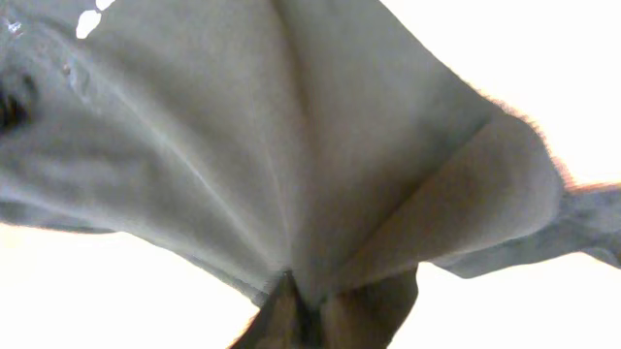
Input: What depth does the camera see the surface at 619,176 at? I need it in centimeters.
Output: About 18.0 centimeters from the camera.
